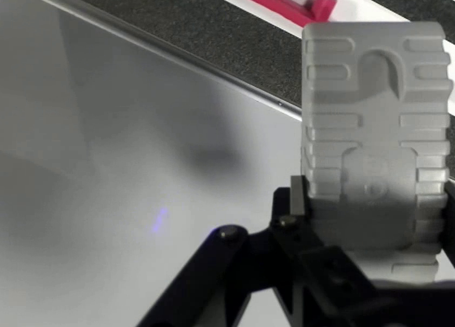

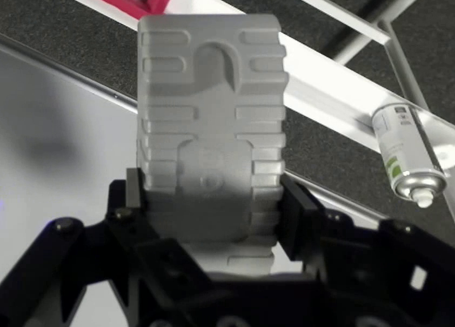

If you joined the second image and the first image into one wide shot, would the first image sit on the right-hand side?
No.
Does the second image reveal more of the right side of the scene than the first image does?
Yes.
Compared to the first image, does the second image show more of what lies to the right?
Yes.
